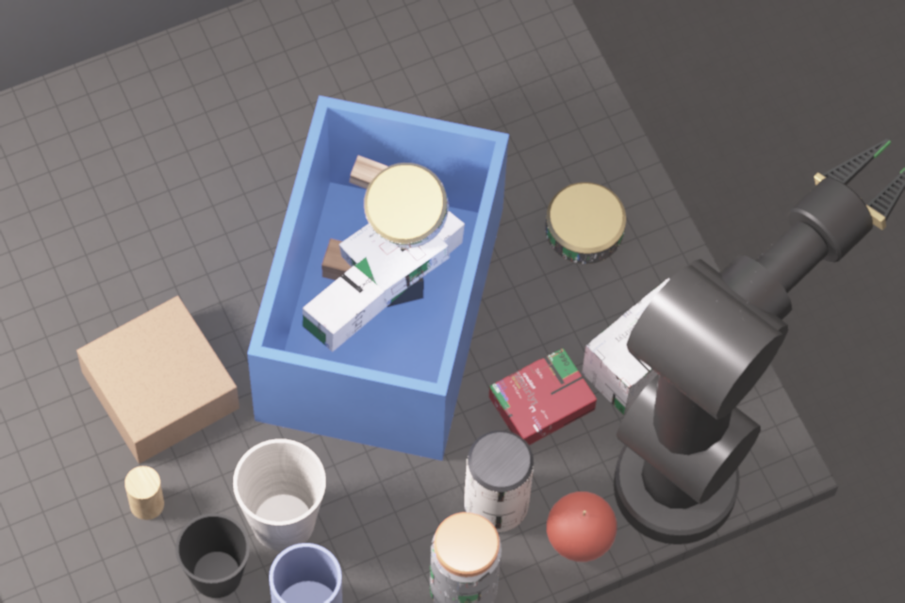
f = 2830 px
the spot at 601,137 depth:
3.10 m
spatial distance the jar @ 465,561 to the can @ 499,479:
0.10 m
estimated depth of the spot at 231,578:
2.79 m
camera depth of the cylinder @ 144,493:
2.84 m
